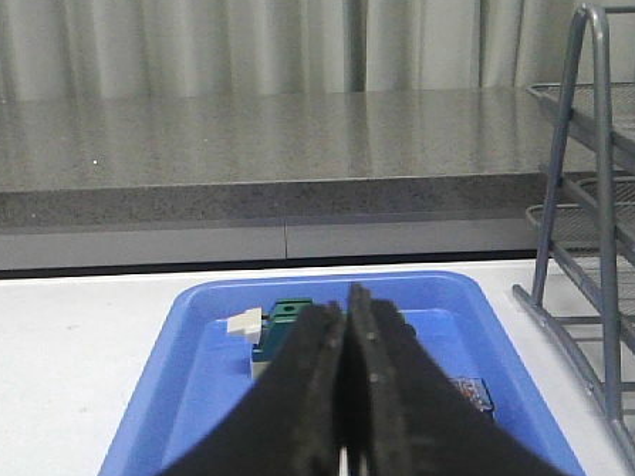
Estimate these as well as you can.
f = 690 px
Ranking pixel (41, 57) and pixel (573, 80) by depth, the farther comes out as pixel (41, 57).
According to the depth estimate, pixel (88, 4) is 1202 mm from the camera.
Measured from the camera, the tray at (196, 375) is 542 mm away.
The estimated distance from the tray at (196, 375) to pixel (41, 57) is 906 mm.
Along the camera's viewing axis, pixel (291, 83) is 1272 mm out.
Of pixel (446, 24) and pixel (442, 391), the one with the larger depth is pixel (446, 24).
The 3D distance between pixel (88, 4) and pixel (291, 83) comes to 373 mm.
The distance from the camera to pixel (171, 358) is 526 mm.
